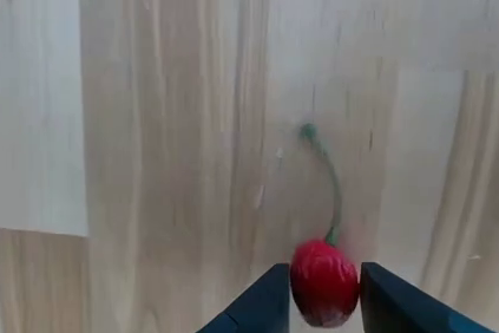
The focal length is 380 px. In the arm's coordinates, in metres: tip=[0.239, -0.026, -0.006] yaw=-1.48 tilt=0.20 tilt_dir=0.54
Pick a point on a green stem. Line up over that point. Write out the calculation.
Green stem: at (336, 204)
Where the gripper would land: (327, 278)
Offset right in the picture ≈ 0.003 m
Offset up in the picture ≈ 0.020 m
Picture right, in the arm's axes = (cos(yaw), sin(yaw)) = (cos(-1.48), sin(-1.48)) = (0.091, -0.996)
Picture up, in the arm's axes = (-sin(yaw), cos(yaw)) = (0.996, 0.091)
Move = offset right * picture right + offset up * picture up = 0.003 * (0.091, -0.996) + 0.020 * (0.996, 0.091) = (0.020, -0.001) m
Goal = tip + move = (0.239, -0.026) + (0.020, -0.001) = (0.259, -0.027) m
Distance to move = sqrt(0.020^2 + (-0.001)^2) = 0.02002 m
Lined up already (within 0.02 m)? 0.02002 >= 0.02, so no
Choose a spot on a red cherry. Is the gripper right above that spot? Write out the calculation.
Red cherry: at (323, 283)
Where the gripper would land: (327, 278)
Offset right in the picture ≈ -0.001 m
Offset up in the picture ≈ 0.001 m
Picture right, in the arm's axes = (cos(yaw), sin(yaw)) = (cos(-1.48), sin(-1.48)) = (0.091, -0.996)
Picture up, in the arm's axes = (-sin(yaw), cos(yaw)) = (0.996, 0.091)
Move = offset right * picture right + offset up * picture up = -0.001 * (0.091, -0.996) + 0.001 * (0.996, 0.091) = (0.001, 0.001) m
Goal = tip + move = (0.239, -0.026) + (0.001, 0.001) = (0.240, -0.025) m
Distance to move = sqrt(0.001^2 + 0.001^2) = 0.001 m
Lined up (within 0.02 m)? 0.001 < 0.02, so yes
